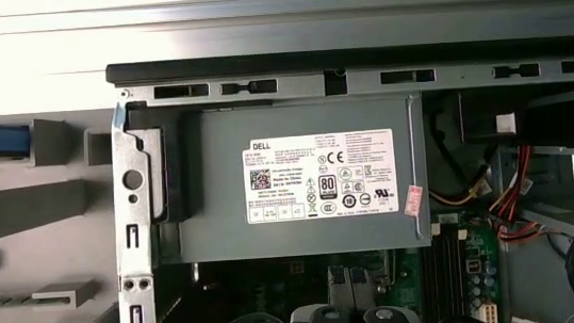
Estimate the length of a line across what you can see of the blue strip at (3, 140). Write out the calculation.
Real size ≈ 2.3 cm
Opposite edges: (3, 157), (4, 126)
Size in pixels = √((4 − 3)² + (157 − 126)²) = 31 px
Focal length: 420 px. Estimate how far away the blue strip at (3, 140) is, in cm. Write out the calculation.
Depth = focal length × real size ÷ size in pixels = 420 × 2.3 ÷ 31 = 31.2 cm
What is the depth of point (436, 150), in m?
0.37
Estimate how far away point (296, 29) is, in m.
0.38
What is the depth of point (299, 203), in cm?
21.5
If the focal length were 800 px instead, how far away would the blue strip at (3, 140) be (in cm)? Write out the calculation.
Depth = focal length × real size ÷ size in pixels = 800 × 2.3 ÷ 31 = 59.4 cm
